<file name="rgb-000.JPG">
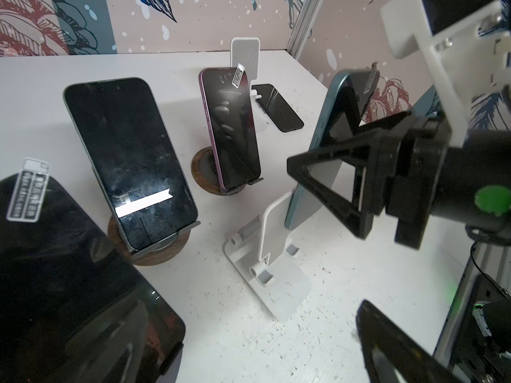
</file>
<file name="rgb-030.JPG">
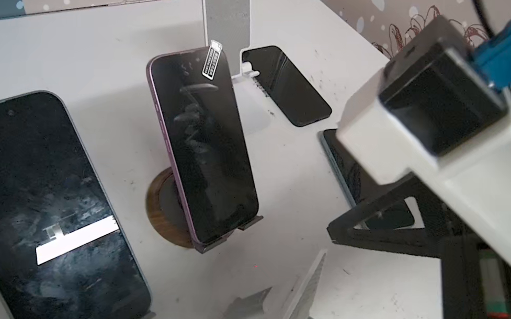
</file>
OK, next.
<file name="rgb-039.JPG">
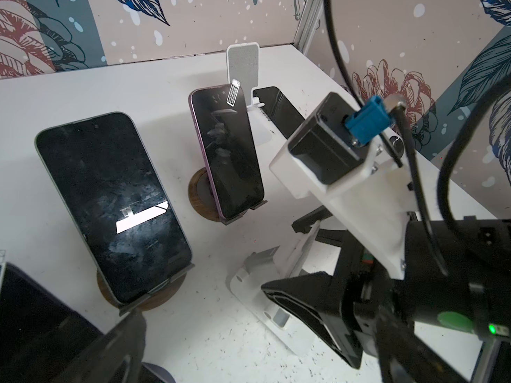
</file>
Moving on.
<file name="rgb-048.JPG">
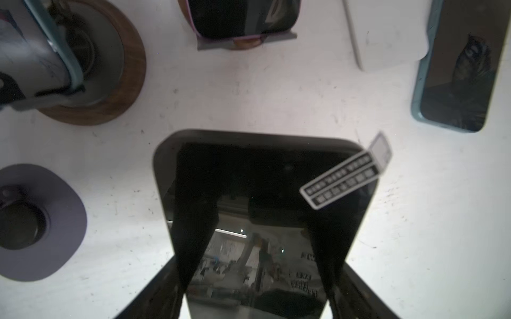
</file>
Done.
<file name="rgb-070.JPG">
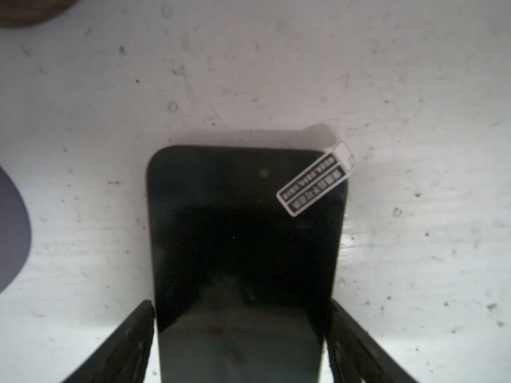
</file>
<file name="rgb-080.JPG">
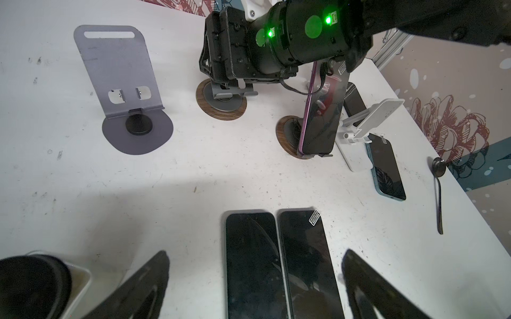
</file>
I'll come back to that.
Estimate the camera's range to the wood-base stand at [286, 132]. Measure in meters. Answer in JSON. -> {"answer_m": 0.339}
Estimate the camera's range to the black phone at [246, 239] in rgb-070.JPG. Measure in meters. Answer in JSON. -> {"answer_m": 0.082}
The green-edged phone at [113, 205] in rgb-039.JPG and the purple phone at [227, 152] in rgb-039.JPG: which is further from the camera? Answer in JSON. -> {"answer": "purple phone"}
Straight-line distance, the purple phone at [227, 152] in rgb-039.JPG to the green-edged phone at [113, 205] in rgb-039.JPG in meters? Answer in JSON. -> {"answer_m": 0.131}
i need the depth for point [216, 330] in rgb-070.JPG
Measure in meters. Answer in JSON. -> {"answer_m": 0.091}
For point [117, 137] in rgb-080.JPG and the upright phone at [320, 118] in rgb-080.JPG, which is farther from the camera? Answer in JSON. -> {"answer": "upright phone at [320, 118] in rgb-080.JPG"}
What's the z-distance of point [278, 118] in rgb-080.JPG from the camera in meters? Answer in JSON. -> {"answer_m": 0.365}
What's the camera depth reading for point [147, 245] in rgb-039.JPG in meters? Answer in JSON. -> {"answer_m": 0.210}
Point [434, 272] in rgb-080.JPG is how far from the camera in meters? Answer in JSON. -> {"answer_m": 0.315}
